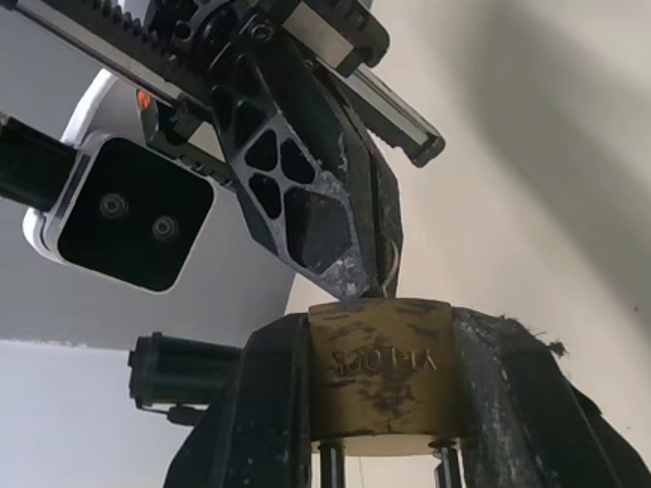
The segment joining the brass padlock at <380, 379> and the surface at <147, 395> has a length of 65.3 centimetres.
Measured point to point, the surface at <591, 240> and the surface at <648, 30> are 7.2 centimetres apart.
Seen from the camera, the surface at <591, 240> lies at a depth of 20.9 centimetres.
